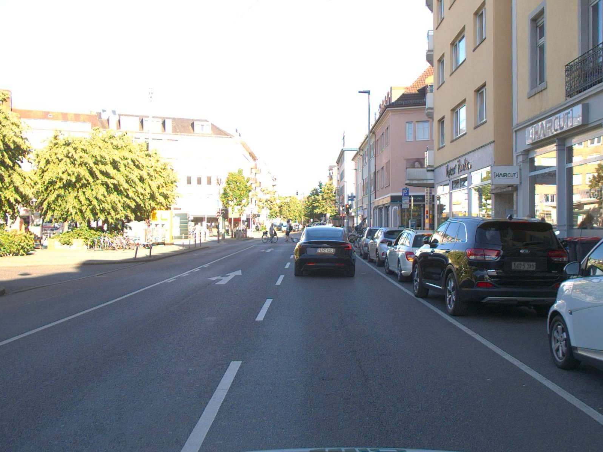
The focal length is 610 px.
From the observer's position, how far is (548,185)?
20013 millimetres

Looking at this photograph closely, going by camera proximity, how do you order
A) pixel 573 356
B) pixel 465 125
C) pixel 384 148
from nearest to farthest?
1. pixel 573 356
2. pixel 465 125
3. pixel 384 148

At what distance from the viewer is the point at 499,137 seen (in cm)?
2272

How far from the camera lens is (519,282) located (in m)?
9.58

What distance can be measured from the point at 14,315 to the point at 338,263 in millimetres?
8819

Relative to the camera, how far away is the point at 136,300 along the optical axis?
41.8ft

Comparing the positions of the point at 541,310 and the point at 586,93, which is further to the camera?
the point at 586,93

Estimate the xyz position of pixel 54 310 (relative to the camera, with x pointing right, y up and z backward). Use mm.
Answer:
(-4575, -1501, -11490)

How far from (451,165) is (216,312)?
844 inches

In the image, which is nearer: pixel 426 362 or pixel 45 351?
pixel 426 362

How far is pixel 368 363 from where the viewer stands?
22.4 feet

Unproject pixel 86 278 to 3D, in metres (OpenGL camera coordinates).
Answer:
(-7.09, -1.66, -20.38)

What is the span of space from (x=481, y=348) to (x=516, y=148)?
1422 cm

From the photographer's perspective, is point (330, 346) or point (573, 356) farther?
point (330, 346)

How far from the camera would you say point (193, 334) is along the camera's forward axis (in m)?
8.54

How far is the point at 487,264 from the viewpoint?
380 inches

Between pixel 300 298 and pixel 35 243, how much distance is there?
21686 mm

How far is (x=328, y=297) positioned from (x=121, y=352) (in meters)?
6.49

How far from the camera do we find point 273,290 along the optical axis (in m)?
14.4

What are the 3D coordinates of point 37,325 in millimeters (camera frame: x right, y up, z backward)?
(-4126, -1483, -9701)

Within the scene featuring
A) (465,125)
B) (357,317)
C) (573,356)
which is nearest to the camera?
(573,356)

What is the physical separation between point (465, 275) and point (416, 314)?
51.3 inches

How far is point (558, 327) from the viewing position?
22.0ft
